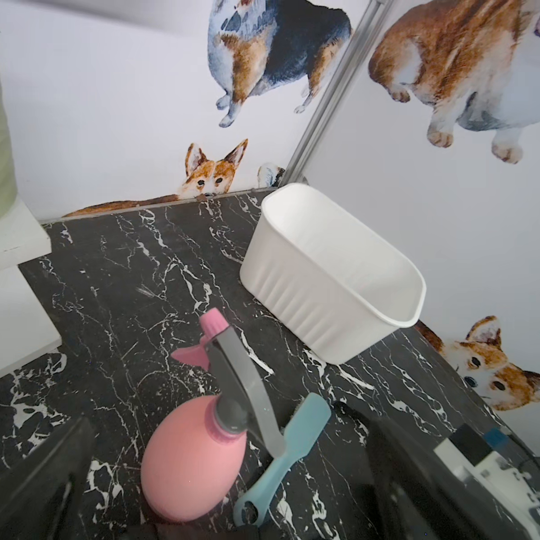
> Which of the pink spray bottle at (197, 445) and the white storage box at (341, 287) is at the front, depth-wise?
The pink spray bottle.
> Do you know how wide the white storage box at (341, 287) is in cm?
20.8 cm.
